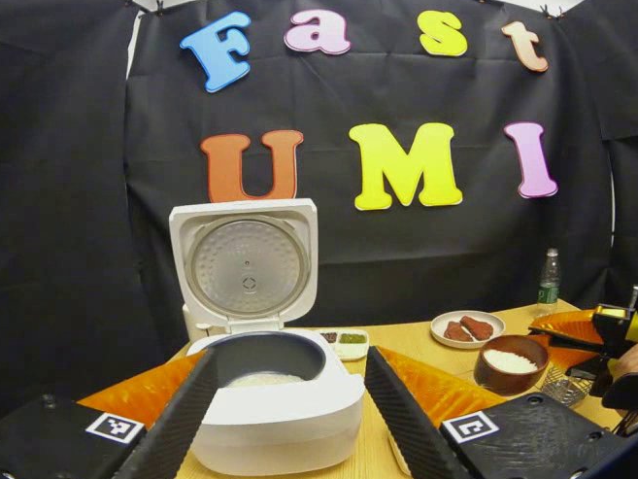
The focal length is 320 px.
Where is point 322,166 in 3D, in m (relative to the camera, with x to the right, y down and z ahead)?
(0.013, -0.245, 0.895)

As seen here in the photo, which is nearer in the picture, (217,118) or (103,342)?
(103,342)

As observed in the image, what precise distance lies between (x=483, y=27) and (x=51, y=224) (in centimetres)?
162.3

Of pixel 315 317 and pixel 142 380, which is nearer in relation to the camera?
pixel 142 380

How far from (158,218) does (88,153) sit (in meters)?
0.323

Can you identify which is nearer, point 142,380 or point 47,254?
point 142,380

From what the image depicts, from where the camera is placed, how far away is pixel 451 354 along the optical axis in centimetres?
61.8

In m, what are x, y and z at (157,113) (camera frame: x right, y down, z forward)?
(-0.528, -0.465, 0.838)

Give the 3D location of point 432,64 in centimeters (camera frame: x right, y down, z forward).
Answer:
(39.6, -65.8, 83.8)

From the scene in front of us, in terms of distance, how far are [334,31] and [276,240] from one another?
0.876 meters

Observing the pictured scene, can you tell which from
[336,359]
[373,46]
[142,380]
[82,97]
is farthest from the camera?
[373,46]

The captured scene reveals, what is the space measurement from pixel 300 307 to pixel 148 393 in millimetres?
422

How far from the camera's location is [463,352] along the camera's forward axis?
613 millimetres

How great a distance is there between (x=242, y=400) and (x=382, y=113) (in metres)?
0.917

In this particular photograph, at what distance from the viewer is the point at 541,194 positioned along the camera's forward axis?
33.08 inches

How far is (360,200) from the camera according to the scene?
2.962 ft

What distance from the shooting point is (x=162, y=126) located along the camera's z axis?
84.6cm

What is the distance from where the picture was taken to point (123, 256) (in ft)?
2.675

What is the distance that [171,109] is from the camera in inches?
33.36

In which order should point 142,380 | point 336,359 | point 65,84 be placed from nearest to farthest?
1. point 142,380
2. point 336,359
3. point 65,84

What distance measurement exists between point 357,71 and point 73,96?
89.4 cm

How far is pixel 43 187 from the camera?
0.551 metres

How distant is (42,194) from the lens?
1.806ft
